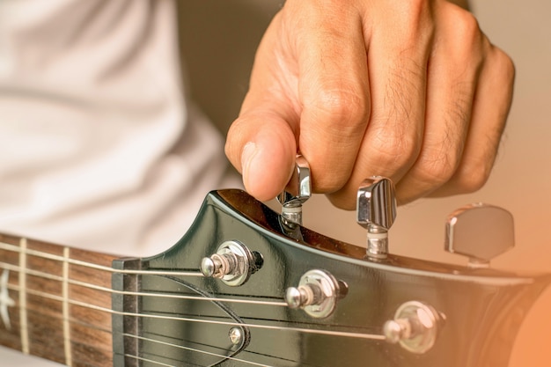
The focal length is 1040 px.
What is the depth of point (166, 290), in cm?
48.0
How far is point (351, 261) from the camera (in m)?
0.408
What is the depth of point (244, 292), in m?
0.442
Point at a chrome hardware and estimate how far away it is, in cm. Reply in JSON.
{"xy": [377, 213], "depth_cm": 40.7}
